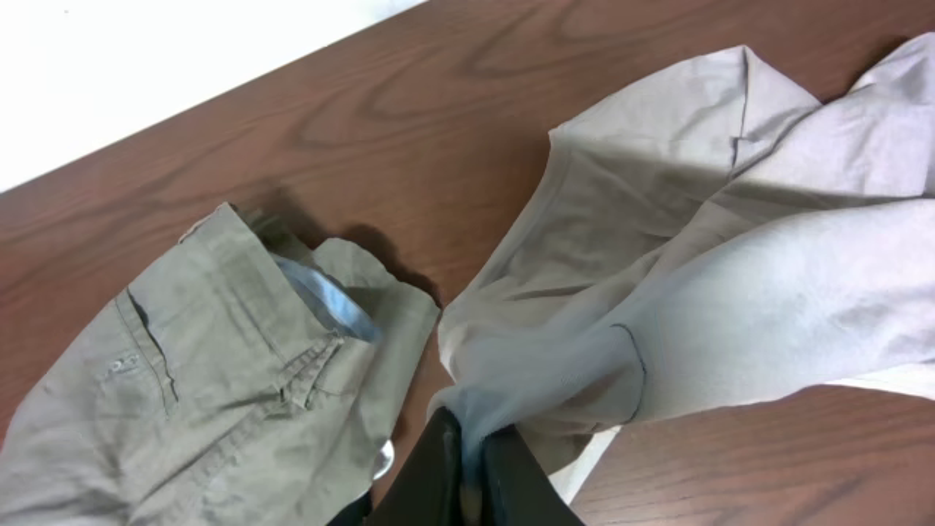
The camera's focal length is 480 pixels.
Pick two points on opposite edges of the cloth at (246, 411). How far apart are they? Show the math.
Physical span ~ 25.0 cm
Edge pixels: (72, 343), (374, 461)
Span in the image = sqrt((374 - 72)**2 + (461 - 343)**2) = 324 px
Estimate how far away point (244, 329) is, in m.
0.335
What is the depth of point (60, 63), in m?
0.464
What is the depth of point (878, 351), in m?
0.289
